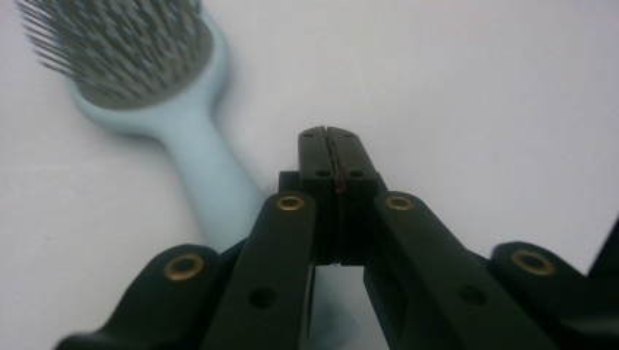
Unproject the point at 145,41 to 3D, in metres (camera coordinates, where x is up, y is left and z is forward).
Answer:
(0.053, 0.065, 0.124)

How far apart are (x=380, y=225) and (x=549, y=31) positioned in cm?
16.2

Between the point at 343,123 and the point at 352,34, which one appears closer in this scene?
the point at 343,123

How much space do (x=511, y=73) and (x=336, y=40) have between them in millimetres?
87

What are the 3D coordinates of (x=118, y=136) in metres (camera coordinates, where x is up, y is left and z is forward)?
(0.018, 0.088, 0.144)

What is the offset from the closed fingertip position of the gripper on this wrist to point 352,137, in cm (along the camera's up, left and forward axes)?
(0.9, -1.0, 0.4)

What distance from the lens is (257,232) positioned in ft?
0.223

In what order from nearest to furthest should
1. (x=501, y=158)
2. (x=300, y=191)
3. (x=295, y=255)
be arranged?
(x=295, y=255), (x=300, y=191), (x=501, y=158)

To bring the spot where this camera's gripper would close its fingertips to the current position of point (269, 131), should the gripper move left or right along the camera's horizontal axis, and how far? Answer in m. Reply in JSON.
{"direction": "left", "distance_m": 0.023}

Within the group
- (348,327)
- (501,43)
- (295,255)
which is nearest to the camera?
(295,255)

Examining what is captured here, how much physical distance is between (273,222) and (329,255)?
0.026 metres

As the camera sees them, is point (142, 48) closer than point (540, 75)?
Yes

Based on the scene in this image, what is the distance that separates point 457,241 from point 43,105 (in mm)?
191

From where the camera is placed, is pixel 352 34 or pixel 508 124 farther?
pixel 352 34

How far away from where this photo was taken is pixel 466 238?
0.385 feet

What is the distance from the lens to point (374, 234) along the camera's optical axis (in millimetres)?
78

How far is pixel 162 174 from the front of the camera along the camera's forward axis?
0.442ft

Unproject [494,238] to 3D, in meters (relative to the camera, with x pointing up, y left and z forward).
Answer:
(-0.023, -0.068, 0.117)

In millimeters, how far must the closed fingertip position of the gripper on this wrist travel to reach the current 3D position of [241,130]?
52

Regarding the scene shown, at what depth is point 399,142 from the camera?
0.447 feet

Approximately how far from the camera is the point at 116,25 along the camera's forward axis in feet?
0.396

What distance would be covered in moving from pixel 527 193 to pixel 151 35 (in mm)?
161

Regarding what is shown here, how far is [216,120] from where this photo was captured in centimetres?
14.6

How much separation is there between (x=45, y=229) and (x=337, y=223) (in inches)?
4.73

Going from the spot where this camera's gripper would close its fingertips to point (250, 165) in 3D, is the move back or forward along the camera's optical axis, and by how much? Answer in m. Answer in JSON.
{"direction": "forward", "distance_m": 0.027}

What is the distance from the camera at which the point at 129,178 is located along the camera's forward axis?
0.441ft

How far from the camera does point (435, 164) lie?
0.131m
